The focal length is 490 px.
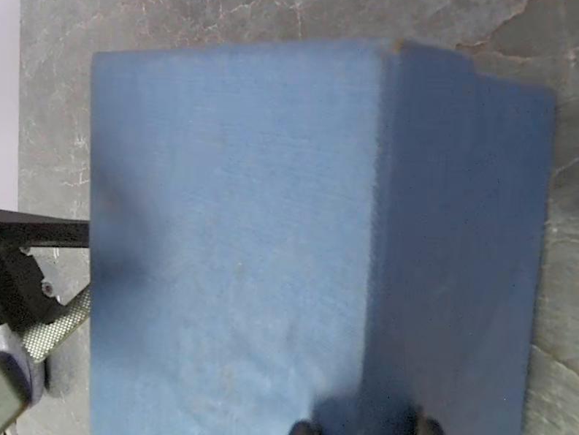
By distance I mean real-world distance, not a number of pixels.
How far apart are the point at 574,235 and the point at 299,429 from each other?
0.087m

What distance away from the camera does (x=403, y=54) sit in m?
0.076

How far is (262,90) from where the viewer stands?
0.102 meters

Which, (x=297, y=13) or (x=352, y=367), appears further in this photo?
(x=297, y=13)

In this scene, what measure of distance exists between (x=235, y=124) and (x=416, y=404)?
6.6 centimetres

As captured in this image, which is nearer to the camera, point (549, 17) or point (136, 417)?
point (549, 17)

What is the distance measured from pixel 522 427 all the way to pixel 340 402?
0.084 meters

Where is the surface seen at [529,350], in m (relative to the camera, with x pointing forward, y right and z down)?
(0.137, 0.070, 0.036)

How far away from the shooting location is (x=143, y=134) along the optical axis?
0.497 ft

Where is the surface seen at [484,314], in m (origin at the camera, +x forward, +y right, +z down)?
(0.112, 0.046, 0.021)

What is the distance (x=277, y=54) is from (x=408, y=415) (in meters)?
0.071

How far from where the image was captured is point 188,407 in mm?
141

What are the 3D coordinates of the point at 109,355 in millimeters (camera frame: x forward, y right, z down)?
(187, -60, 44)

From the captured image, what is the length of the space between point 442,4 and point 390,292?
0.346 feet

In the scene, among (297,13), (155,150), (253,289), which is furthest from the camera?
(297,13)

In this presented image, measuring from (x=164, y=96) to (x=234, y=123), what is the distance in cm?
3.6

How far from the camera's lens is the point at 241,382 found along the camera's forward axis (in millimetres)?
118

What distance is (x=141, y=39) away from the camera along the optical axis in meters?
0.334

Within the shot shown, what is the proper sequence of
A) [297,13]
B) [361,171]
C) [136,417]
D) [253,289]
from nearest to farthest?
[361,171], [253,289], [136,417], [297,13]

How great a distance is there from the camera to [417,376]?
9.5 cm

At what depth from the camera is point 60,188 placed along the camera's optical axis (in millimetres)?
493

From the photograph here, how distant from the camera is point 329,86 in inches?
3.39

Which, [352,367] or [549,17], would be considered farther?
[549,17]
